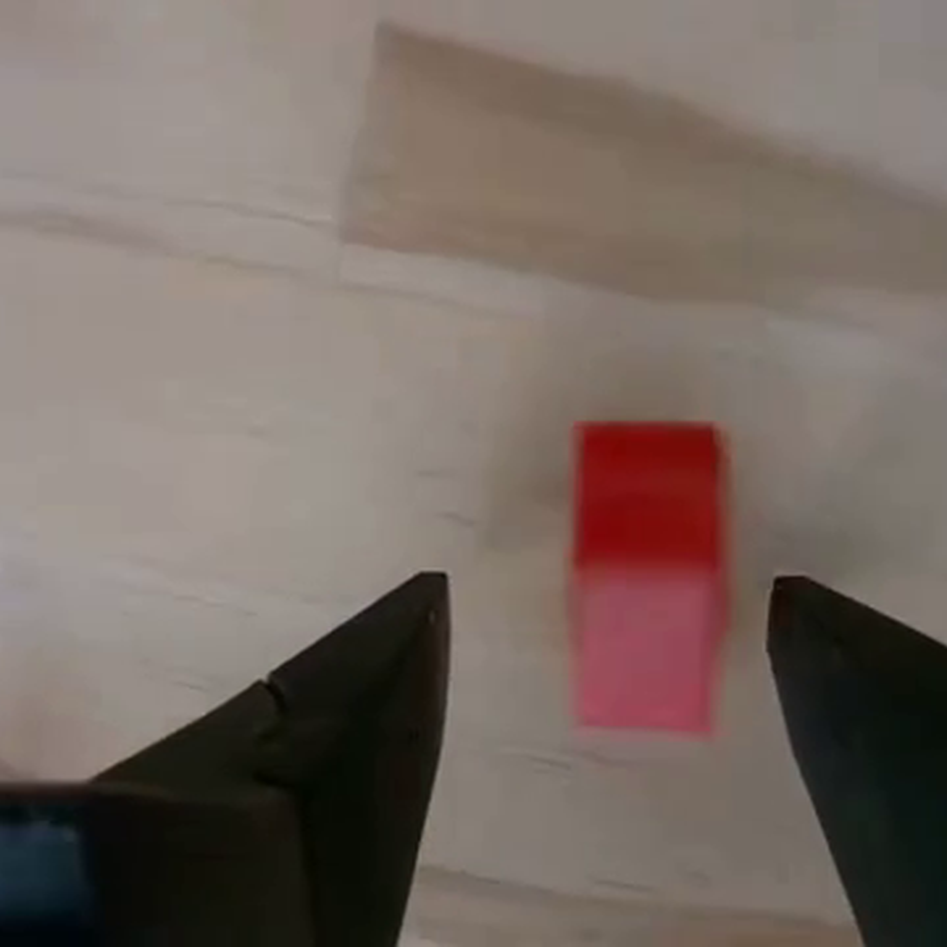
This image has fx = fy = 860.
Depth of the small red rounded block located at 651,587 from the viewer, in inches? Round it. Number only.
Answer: 4
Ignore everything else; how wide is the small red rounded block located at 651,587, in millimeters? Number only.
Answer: 16
